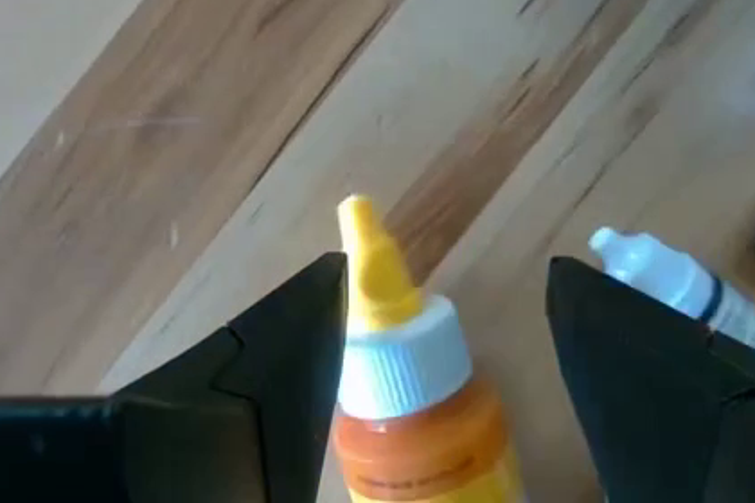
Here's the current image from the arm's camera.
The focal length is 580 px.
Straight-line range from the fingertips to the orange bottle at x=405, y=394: 0.02 m.
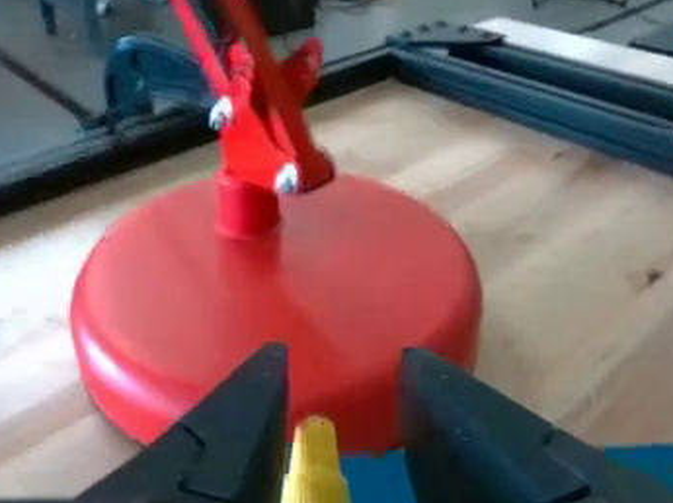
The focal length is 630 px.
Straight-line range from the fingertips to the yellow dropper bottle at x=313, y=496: 0.02 m.
